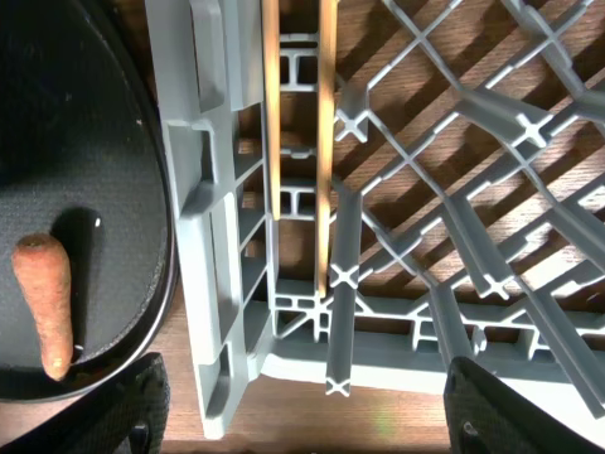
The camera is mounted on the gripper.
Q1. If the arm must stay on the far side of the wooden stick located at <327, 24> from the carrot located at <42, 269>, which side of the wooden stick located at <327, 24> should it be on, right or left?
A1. right

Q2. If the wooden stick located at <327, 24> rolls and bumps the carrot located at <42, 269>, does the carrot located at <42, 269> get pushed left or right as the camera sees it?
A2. left

